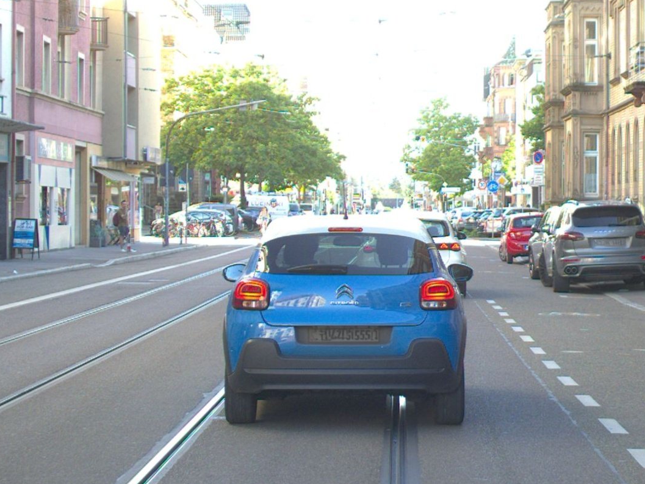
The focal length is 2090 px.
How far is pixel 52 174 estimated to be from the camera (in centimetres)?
6447

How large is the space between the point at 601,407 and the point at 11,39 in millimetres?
44132

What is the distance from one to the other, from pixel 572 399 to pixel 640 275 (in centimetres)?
2169

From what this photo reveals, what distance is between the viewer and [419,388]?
45.5ft

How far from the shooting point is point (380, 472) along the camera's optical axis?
39.9 ft

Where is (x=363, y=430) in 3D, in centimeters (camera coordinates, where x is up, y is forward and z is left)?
(-129, 1442, -28)

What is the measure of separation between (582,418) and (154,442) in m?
3.54

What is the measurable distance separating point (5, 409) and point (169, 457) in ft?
10.9

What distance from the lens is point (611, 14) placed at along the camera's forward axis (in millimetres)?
68204

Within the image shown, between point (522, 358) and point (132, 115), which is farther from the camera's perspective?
point (132, 115)

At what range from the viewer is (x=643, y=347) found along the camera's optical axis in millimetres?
23201

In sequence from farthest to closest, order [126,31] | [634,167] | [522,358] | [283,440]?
[126,31] → [634,167] → [522,358] → [283,440]

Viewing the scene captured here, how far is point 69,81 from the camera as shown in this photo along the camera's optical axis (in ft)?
221

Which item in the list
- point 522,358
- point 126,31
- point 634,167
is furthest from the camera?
point 126,31

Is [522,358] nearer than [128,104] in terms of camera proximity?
Yes

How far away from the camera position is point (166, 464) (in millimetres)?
12538

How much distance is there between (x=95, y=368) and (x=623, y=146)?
49203 millimetres

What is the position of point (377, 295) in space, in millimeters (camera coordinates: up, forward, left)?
(-357, 13926, -364)

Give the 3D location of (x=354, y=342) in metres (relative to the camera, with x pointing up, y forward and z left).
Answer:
(-0.66, 13.83, -0.21)

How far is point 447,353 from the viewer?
13.9 m

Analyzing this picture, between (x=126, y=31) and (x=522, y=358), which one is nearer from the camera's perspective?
(x=522, y=358)

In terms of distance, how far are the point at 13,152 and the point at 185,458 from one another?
45885 millimetres

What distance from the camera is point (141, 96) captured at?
78965 mm
